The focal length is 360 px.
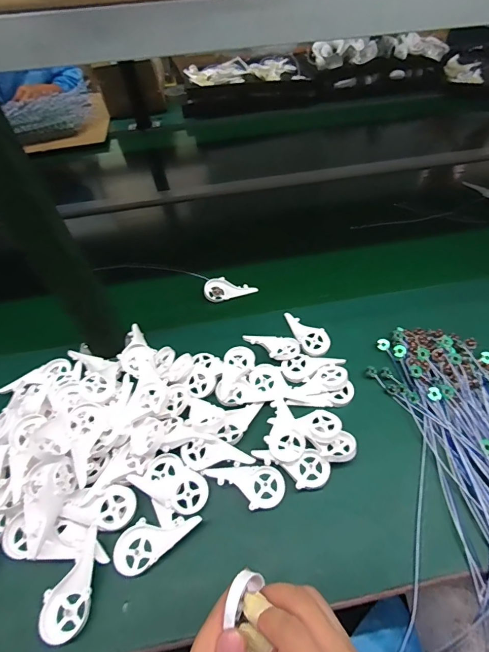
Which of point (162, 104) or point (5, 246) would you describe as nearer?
point (162, 104)

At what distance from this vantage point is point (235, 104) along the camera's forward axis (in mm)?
1182

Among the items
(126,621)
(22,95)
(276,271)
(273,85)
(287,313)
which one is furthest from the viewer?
(22,95)

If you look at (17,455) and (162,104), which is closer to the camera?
(17,455)

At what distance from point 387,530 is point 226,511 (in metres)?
0.184

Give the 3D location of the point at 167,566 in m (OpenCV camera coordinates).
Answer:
(-0.081, 0.256, 0.428)

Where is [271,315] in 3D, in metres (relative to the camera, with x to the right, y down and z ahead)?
(0.047, -0.021, 0.620)

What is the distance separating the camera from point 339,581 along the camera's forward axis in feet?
1.331

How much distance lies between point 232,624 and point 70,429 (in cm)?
29.2

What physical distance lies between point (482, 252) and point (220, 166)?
0.995 metres

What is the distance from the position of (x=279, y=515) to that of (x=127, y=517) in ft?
0.568

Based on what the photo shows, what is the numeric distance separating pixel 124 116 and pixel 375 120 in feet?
2.946

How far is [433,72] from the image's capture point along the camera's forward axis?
1146mm

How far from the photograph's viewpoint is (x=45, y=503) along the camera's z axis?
0.430 m

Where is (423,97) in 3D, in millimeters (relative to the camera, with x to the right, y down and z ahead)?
(647, -824, 1183)

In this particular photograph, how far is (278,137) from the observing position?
1277mm

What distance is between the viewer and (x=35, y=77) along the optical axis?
1.387 metres

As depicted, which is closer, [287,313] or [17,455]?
[17,455]

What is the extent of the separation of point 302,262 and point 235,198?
875mm

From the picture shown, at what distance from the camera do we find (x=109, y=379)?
1.739ft

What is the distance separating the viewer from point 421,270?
0.659 meters

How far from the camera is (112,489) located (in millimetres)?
456

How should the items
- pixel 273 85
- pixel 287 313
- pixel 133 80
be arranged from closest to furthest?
pixel 287 313 → pixel 133 80 → pixel 273 85
